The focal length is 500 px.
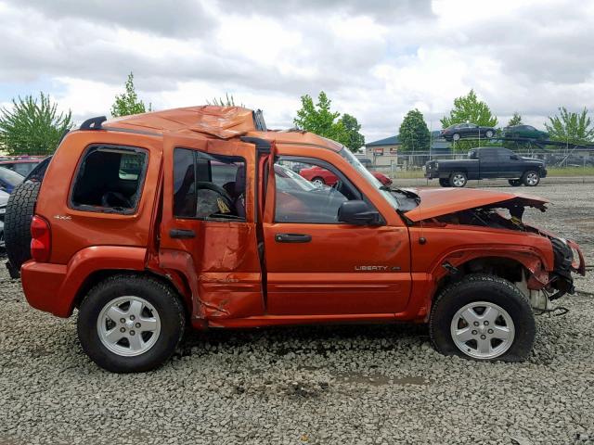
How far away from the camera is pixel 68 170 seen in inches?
152

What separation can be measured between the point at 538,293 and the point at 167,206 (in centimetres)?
324

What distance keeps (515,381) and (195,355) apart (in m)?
2.51

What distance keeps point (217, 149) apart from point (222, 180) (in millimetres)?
292

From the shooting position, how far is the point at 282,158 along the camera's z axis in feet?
13.1

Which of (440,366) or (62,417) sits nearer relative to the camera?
(62,417)

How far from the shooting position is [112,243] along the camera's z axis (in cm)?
380

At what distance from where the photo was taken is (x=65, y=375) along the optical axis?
3881mm

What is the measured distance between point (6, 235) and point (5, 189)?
6.80 metres

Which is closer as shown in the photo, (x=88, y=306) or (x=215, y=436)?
(x=215, y=436)

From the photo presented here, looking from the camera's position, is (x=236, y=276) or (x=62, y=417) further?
(x=236, y=276)

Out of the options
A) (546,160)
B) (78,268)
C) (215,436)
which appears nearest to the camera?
(215,436)

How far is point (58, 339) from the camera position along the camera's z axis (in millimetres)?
4574

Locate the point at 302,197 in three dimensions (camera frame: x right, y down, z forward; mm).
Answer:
(41, -198, 4012)

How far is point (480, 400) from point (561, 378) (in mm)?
768

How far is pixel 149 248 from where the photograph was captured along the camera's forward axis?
3803 millimetres

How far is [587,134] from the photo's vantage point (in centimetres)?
4934

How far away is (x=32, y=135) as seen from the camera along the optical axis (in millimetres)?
37000

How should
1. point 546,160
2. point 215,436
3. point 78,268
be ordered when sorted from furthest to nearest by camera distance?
1. point 546,160
2. point 78,268
3. point 215,436

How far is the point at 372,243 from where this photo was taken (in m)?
3.88

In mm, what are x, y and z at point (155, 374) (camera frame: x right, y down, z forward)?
(-1095, 1174, 3863)

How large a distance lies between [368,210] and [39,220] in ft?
8.21

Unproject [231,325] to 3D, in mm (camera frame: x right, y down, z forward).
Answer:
(-519, 820, 3957)
